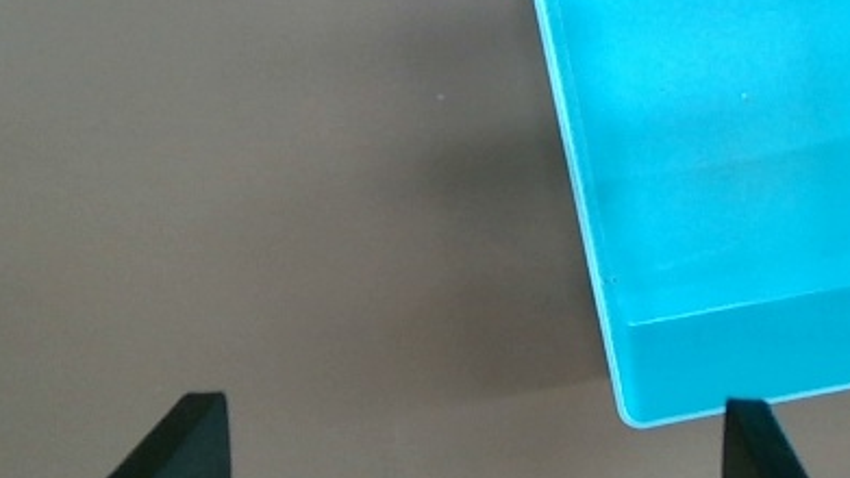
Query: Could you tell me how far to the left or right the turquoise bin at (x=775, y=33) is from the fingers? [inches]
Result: 6.5 inches right
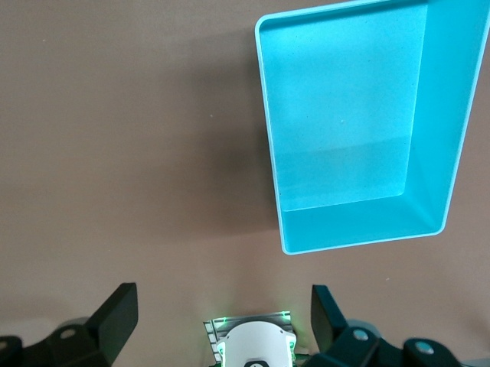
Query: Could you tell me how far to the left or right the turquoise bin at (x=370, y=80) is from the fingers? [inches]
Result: 7.5 inches right
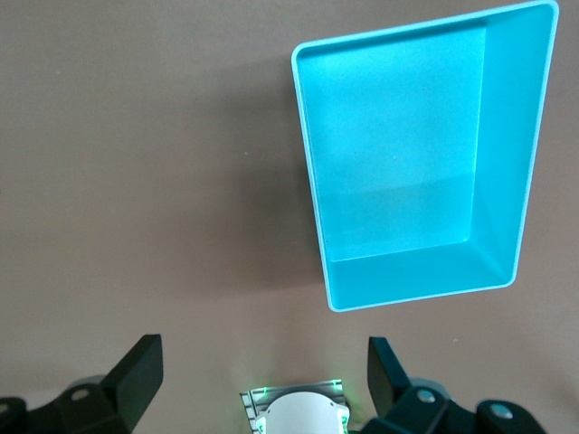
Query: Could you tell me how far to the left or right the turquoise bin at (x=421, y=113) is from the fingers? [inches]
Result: 7.0 inches right
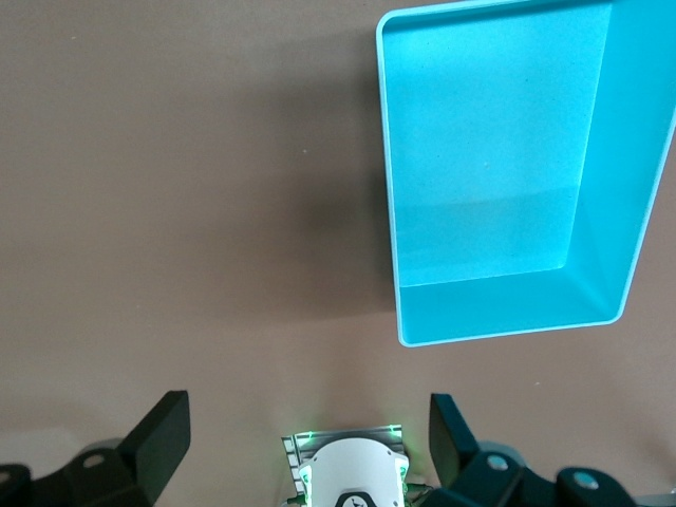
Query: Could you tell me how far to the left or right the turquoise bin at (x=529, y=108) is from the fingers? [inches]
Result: 8.2 inches right
